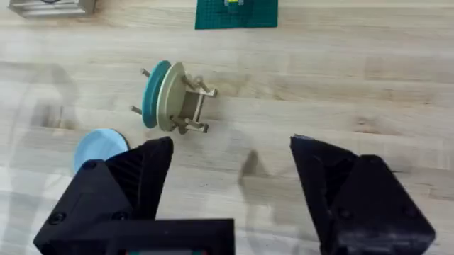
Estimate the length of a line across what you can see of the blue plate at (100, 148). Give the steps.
Physical span ≈ 10.8 cm
Edge pixels: (74, 156), (122, 134)
Span in the image = √((122 - 74)² + (156 - 134)²) = 53 px
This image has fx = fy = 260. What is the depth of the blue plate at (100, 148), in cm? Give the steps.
Depth = focal length × physical span / span in the image = 260 × 10.8 / 53 = 53.0 cm
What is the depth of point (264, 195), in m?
0.434
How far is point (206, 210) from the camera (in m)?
0.446
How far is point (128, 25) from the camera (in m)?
0.550
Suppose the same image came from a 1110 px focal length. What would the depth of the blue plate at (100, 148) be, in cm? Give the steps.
Depth = focal length × physical span / span in the image = 1110 × 10.8 / 53 = 226.2 cm
